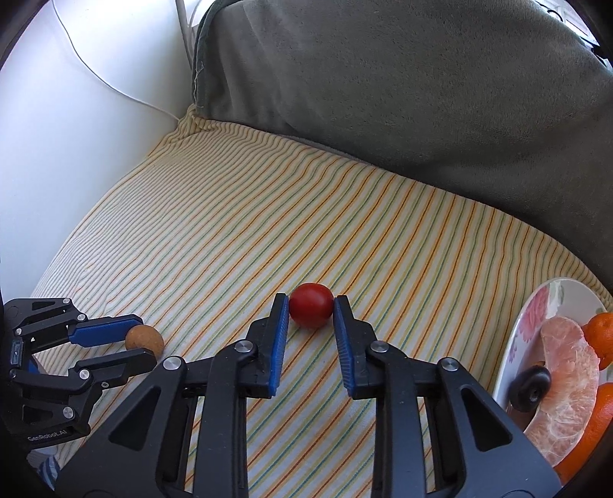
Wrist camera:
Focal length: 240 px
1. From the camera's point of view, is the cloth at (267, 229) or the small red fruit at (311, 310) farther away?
The cloth sits farther back.
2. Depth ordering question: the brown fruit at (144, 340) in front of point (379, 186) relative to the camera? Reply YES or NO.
YES.
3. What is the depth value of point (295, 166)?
Maybe 21.5 cm.
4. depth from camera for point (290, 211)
Somewhere near 18.5 cm.
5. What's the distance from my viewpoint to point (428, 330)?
Maybe 11.8 cm.
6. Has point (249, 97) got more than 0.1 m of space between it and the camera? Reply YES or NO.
YES.
